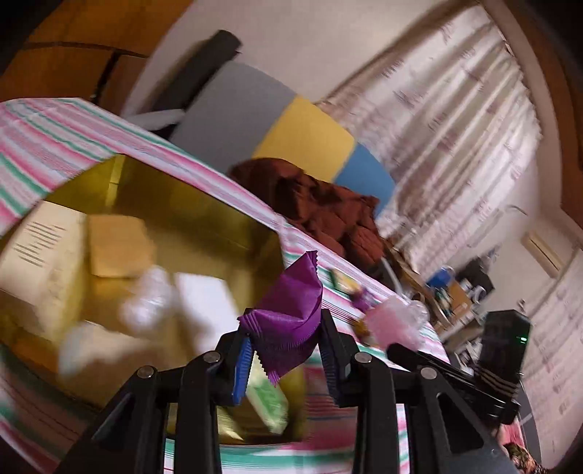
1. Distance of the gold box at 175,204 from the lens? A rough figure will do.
28 centimeters
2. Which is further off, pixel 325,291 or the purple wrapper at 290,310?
pixel 325,291
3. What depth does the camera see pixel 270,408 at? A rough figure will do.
14 centimeters
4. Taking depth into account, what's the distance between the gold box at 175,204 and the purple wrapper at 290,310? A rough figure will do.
26 centimeters
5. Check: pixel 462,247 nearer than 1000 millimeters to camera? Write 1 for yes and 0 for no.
0
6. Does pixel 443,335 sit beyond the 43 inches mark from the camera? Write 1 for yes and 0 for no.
1
